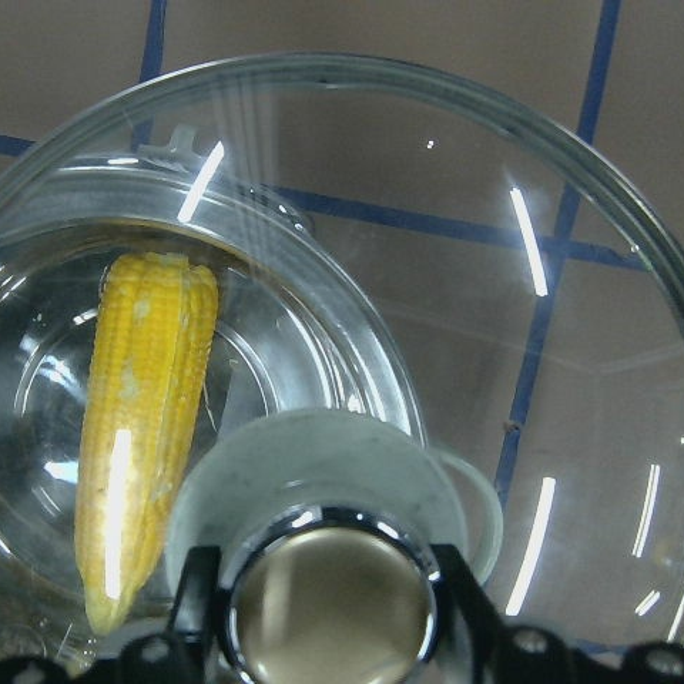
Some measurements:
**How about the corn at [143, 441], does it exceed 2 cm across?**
yes

